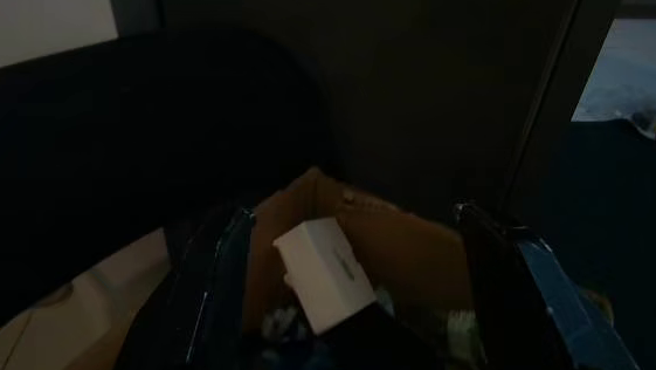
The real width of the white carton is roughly 7.7 centimeters.
